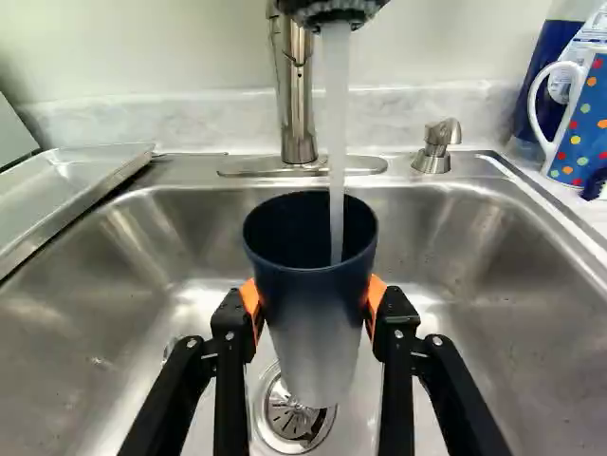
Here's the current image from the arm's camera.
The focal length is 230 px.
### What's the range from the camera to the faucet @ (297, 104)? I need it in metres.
0.264 m

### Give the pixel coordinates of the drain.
(285, 419)

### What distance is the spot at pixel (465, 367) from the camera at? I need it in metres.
0.105 m

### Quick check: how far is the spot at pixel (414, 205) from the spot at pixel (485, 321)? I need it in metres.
0.179 m

